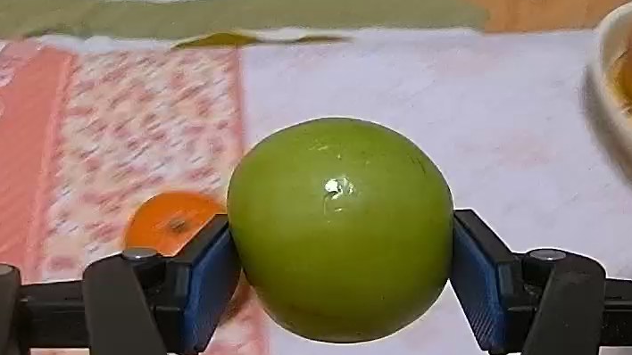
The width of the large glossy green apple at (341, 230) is 0.05 metres.
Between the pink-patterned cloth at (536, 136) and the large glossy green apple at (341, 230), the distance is 0.29 metres.
